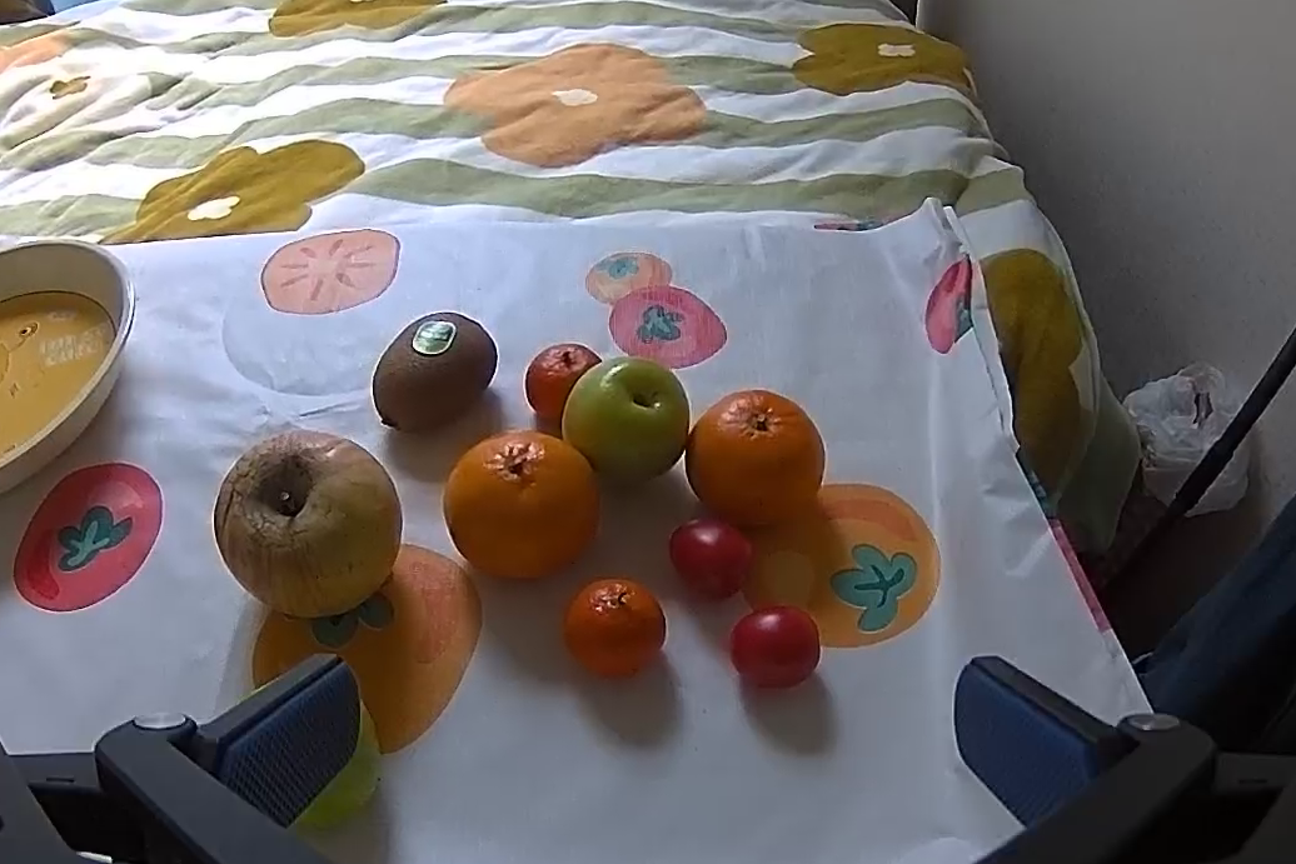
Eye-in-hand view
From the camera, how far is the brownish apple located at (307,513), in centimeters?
Its depth is about 32 cm.

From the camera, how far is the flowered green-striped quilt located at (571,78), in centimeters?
Its depth is about 100 cm.

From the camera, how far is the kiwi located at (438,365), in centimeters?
Its depth is about 40 cm.

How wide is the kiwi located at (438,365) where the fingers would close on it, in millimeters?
Around 61 mm, I'd say.

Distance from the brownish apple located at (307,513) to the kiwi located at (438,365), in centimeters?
Somewhere around 11 cm.

